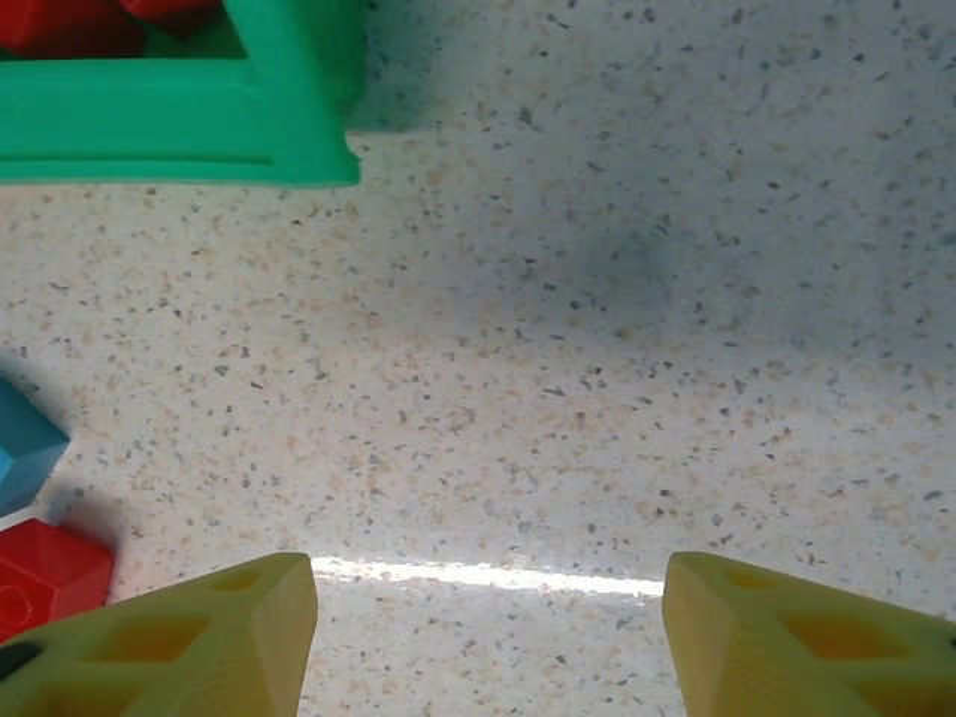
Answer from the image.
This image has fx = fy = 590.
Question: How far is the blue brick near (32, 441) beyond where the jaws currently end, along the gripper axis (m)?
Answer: Around 0.080 m forward.

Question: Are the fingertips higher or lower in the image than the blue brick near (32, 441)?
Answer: In the image, the fingertips appear lower than the blue brick near (32, 441).

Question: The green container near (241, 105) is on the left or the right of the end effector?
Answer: Should be left.

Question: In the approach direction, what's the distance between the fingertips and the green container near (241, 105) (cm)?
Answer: 5.5 cm ahead.

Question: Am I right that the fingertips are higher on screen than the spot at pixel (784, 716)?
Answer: Yes.

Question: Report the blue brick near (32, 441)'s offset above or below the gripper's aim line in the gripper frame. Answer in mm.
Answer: It's 28 mm down.

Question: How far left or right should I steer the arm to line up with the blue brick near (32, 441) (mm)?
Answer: It comes to 140 mm left.

